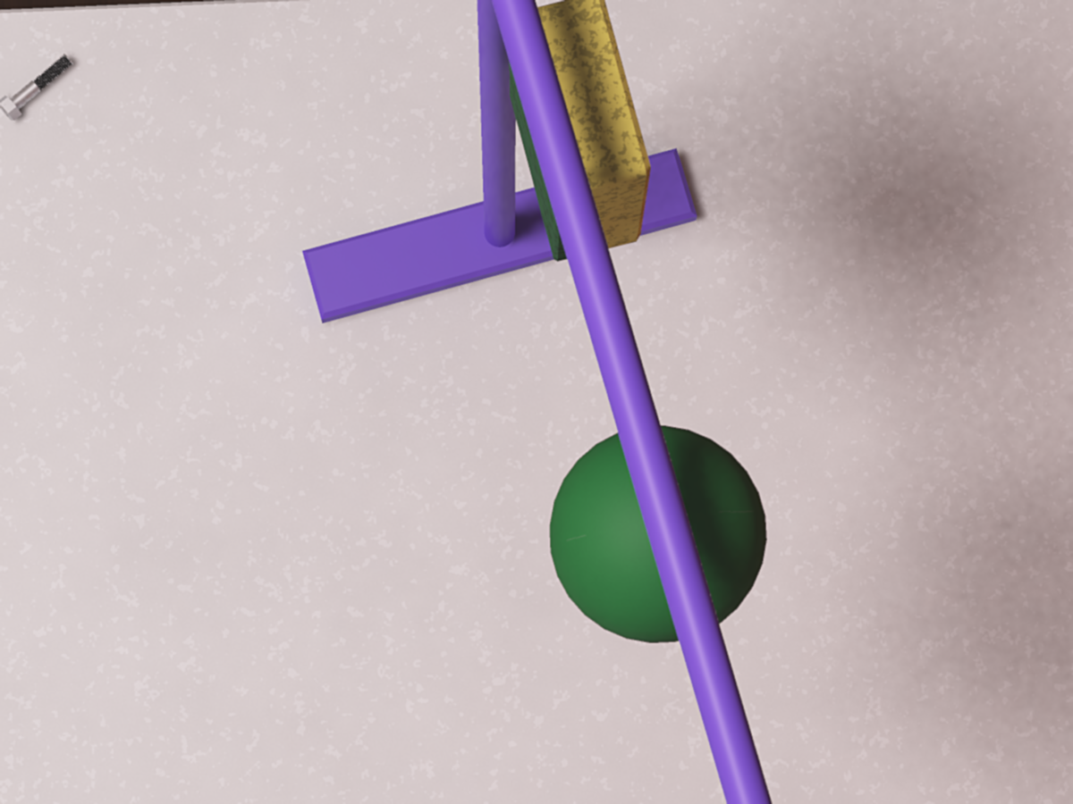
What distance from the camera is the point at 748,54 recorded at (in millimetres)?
1433

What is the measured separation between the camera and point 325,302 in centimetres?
140.0

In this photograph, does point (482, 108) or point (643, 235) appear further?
point (643, 235)

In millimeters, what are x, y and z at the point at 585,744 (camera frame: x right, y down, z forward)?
(20, 138, 1381)

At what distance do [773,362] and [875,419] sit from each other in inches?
1.90

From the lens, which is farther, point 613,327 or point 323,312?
point 323,312

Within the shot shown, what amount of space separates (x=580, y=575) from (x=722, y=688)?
0.070m

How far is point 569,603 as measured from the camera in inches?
54.76

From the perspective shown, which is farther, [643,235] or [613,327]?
[643,235]

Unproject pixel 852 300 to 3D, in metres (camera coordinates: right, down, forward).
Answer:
(0.130, -0.042, 1.414)

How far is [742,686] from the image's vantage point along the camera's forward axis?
1.386 m

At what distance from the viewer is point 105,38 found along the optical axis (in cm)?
143.2

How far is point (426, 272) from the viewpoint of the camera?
1403 millimetres

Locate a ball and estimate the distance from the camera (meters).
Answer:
[620, 543], 1.020 meters

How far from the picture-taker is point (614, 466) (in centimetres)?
102.9

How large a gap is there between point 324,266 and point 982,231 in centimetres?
27.2

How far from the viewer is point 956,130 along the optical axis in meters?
1.428

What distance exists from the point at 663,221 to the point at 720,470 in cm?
38.8
